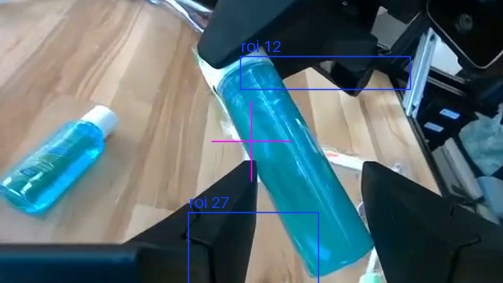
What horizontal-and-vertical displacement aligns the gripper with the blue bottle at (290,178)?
0.6 cm left, 0.1 cm up
